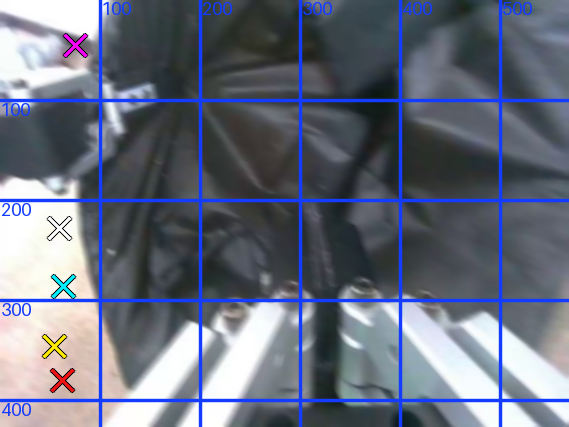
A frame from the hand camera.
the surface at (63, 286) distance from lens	62 centimetres
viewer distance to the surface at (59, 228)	69 centimetres
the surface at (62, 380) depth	53 centimetres
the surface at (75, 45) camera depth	105 centimetres
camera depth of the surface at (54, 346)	56 centimetres
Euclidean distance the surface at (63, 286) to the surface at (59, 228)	13 centimetres
